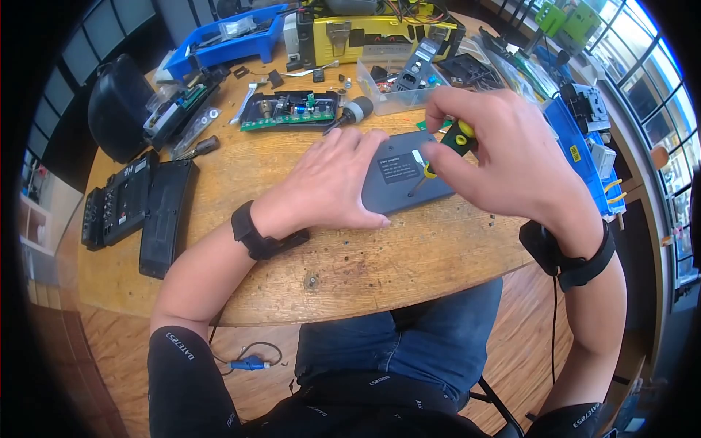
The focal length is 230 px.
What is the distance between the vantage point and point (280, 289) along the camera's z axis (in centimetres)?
27.4

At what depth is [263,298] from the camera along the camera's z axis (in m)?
0.268

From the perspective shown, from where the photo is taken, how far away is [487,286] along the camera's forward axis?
52.1 cm

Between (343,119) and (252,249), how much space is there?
23.7cm

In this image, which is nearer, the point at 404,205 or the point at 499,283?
the point at 404,205

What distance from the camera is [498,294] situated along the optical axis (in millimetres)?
512

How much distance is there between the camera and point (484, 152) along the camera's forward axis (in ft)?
0.415

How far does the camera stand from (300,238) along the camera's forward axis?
258 millimetres

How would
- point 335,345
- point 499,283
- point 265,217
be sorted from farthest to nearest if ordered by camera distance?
point 499,283 > point 335,345 > point 265,217

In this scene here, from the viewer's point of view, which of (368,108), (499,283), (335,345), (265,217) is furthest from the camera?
(499,283)

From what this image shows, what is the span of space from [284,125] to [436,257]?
1.006 ft

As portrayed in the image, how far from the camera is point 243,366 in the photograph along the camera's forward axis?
731mm

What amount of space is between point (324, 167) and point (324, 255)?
0.120 meters

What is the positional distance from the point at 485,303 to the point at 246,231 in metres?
0.561

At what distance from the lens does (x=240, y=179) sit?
307mm

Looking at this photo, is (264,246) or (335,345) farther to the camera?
(335,345)

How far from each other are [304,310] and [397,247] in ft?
0.501

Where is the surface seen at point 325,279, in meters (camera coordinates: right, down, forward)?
(-0.052, 0.082, 0.284)

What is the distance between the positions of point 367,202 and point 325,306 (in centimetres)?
14.7

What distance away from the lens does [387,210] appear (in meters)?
0.296

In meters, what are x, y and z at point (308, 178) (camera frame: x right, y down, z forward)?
(-0.058, -0.038, 0.224)

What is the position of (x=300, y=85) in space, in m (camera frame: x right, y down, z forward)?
(-0.126, -0.254, 0.373)

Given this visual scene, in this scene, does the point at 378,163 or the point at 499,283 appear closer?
the point at 378,163
